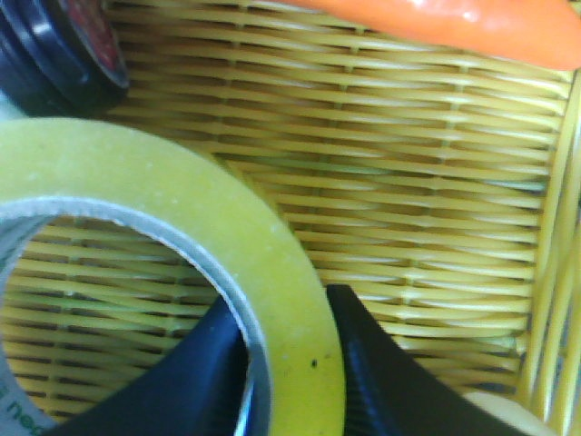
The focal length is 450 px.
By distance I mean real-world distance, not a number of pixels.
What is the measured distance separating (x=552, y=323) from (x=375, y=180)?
70 mm

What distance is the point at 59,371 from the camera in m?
0.146

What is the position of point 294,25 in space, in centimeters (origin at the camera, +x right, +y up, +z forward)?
(0.2, 5.5, 13.6)

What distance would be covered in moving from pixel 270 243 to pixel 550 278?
0.345 feet

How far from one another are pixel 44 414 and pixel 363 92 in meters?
0.129

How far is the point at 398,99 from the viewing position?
14.0cm

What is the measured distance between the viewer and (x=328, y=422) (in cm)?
7.8

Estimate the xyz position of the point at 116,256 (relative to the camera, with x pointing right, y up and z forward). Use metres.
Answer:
(-0.054, -0.016, 0.143)

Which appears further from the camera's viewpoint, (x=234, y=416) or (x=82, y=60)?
(x=82, y=60)

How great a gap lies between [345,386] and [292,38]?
0.105 m

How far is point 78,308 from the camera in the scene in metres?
0.145

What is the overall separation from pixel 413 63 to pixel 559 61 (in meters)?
0.039

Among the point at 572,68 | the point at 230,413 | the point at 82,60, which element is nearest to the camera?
the point at 230,413

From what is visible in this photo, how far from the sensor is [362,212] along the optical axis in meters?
0.142

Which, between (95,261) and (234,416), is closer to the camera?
(234,416)

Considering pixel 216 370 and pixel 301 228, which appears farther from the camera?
pixel 301 228

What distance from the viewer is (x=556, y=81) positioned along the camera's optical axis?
0.139m

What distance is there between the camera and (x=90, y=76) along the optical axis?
0.340 feet

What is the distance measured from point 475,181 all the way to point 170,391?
114 mm

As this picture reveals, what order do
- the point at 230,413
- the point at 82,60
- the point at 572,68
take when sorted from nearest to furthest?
the point at 230,413
the point at 82,60
the point at 572,68

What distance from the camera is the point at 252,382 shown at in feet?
0.277

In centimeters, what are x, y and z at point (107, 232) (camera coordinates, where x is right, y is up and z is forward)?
(-5.7, -0.8, 14.3)

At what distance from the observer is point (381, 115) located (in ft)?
0.459
